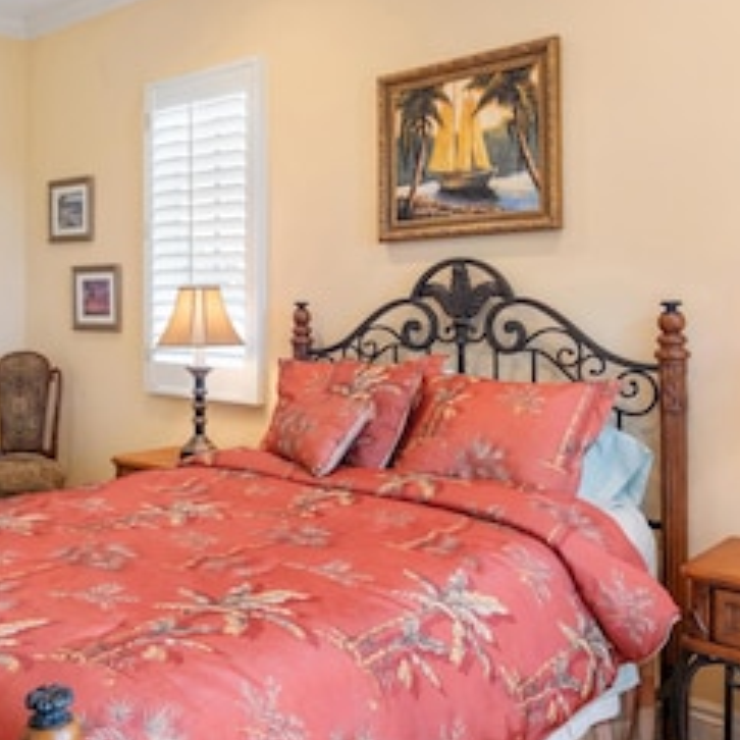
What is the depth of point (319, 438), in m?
3.16
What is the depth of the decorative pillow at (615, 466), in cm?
290.0
